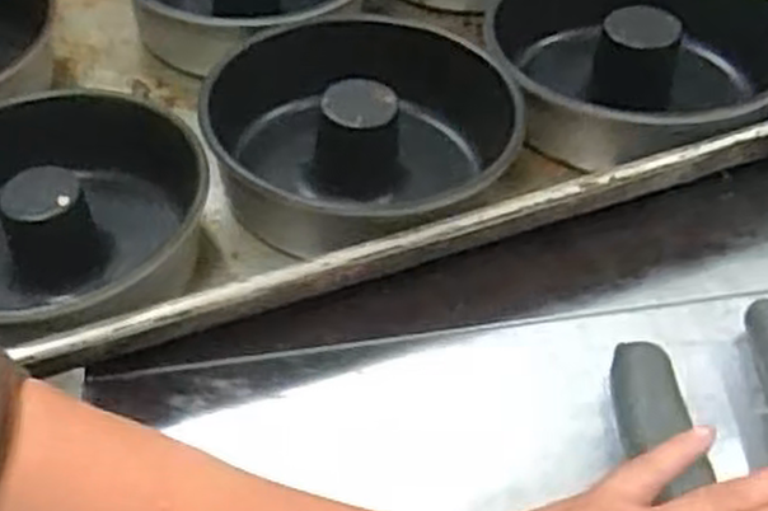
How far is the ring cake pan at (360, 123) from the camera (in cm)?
57.6
